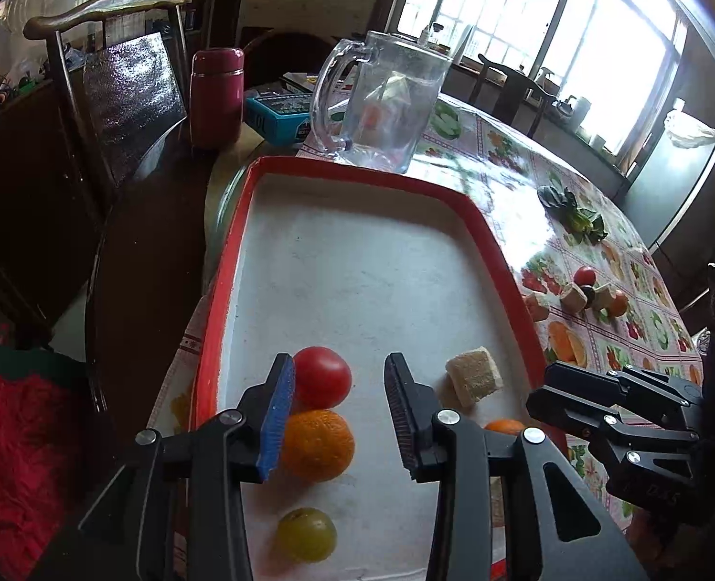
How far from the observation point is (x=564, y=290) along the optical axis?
27.0cm

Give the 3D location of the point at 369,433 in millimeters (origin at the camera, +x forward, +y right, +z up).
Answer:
(144, 7, -76)

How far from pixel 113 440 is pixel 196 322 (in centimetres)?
10.1

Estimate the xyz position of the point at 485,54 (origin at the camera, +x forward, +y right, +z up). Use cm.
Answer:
(113.6, 74.5, 131.0)

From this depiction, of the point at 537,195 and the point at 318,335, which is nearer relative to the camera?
the point at 318,335

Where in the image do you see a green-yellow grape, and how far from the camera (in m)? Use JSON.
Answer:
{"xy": [306, 533], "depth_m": 0.088}

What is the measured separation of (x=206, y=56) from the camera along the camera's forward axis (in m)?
0.221

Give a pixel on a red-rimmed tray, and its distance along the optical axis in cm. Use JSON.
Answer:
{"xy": [219, 278], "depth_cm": 14.1}

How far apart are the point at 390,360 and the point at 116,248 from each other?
251 mm

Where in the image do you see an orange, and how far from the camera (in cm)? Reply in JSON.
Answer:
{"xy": [316, 444], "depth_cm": 10.8}

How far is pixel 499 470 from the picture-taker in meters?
0.067

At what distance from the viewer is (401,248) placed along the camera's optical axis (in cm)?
23.4

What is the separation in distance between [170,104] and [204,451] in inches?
26.61

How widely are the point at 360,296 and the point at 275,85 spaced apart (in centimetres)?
50.7

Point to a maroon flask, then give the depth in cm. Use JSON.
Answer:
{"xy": [216, 97], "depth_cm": 26.2}

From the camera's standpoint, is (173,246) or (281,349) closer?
(281,349)

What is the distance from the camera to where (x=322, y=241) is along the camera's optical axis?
21.5 centimetres

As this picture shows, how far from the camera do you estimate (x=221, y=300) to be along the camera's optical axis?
141 mm

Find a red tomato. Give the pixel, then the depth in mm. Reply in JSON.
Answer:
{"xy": [322, 377], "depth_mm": 132}

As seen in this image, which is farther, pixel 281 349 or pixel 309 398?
pixel 281 349

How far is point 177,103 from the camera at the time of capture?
1.536 ft

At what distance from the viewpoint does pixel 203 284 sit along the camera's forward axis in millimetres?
198
